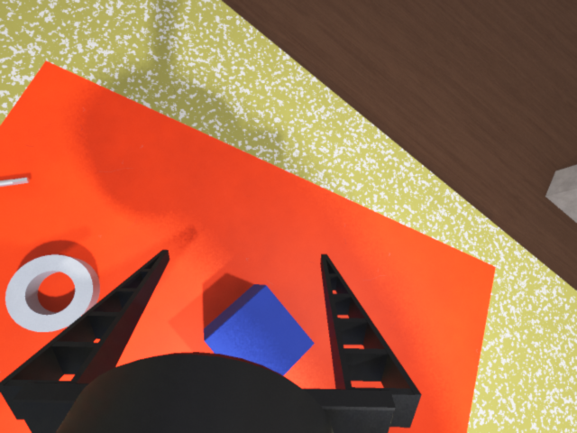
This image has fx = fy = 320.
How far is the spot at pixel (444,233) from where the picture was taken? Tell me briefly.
The range from the camera to the spot at pixel (444,233) is 36.3 cm.

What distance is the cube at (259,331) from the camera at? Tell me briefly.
The range from the camera to the cube at (259,331) is 23.5 cm.

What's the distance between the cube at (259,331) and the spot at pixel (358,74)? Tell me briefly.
Straight-line distance, the cube at (259,331) to the spot at pixel (358,74): 148.2 cm.

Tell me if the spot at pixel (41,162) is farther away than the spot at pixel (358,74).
No

